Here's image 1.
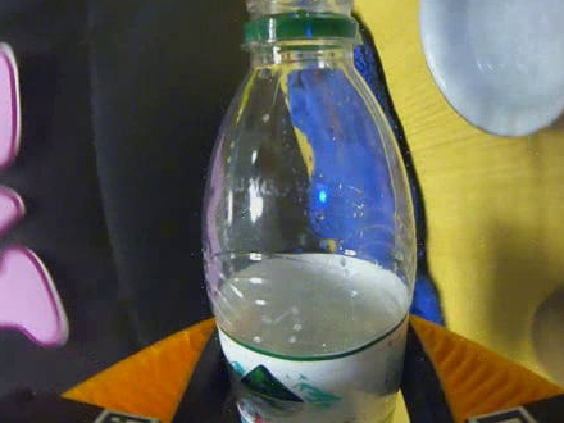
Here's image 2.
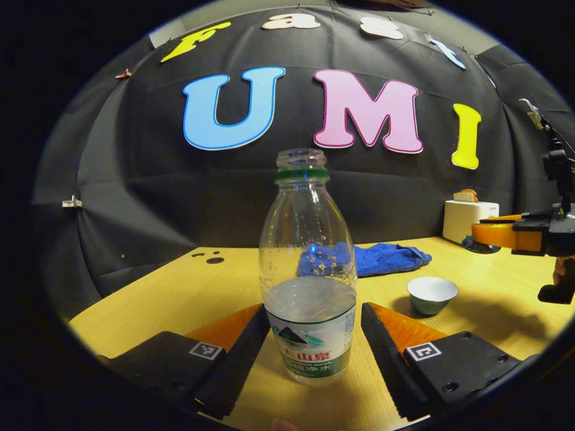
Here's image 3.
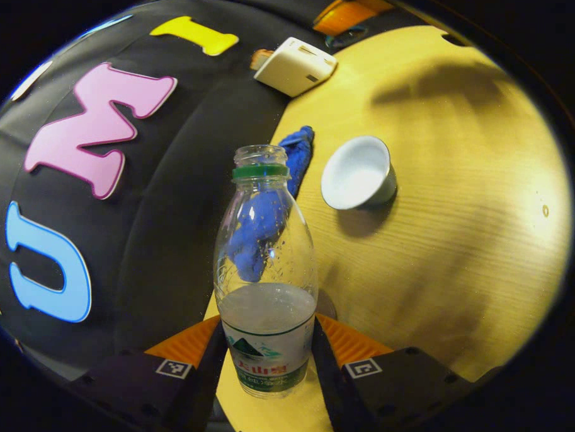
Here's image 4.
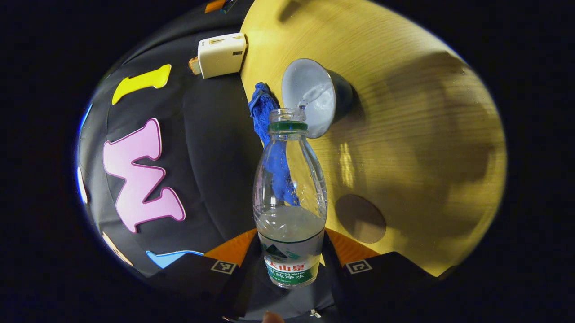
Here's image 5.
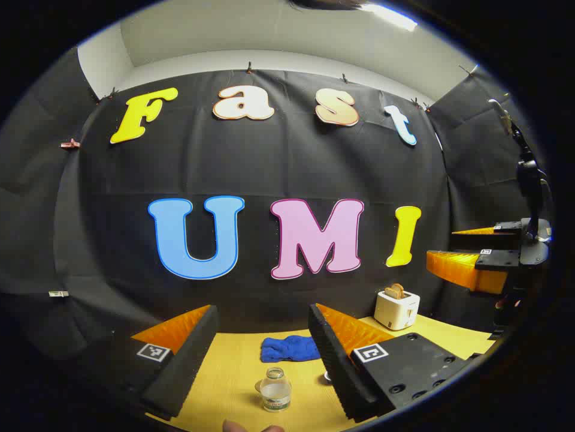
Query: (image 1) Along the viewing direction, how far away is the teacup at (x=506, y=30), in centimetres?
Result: 11.8 centimetres.
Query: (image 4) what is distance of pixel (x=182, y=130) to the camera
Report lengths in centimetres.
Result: 34.7 centimetres.
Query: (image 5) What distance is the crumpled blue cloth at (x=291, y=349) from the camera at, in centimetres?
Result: 55.9 centimetres.
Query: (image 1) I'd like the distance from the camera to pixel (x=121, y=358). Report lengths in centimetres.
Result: 38.7 centimetres.
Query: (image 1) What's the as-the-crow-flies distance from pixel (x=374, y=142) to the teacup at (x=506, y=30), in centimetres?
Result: 8.3 centimetres.
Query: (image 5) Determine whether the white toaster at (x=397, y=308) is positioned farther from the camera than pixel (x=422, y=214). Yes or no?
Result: No.
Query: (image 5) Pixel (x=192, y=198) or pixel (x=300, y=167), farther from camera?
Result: Pixel (x=300, y=167).
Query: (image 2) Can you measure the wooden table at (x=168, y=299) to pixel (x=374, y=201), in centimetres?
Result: 60.1 centimetres.
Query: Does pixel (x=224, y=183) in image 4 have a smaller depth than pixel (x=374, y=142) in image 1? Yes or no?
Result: No.
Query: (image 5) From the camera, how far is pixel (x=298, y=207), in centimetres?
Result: 64.1 centimetres.
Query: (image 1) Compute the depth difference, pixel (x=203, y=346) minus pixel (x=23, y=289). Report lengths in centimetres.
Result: -22.9 centimetres.
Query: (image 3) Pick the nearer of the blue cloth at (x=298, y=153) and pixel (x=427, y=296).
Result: Pixel (x=427, y=296).
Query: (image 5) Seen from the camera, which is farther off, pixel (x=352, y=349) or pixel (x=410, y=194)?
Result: Pixel (x=410, y=194).
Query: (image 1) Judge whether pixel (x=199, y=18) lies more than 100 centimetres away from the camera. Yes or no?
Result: No.
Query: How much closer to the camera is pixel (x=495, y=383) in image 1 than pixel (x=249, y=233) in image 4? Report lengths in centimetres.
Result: 2.4 centimetres.
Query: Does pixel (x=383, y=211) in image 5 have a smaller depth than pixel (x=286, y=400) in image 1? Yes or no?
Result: No.
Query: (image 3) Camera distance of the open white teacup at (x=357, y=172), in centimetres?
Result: 18.7 centimetres.
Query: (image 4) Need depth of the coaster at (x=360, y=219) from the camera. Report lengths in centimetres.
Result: 17.9 centimetres.
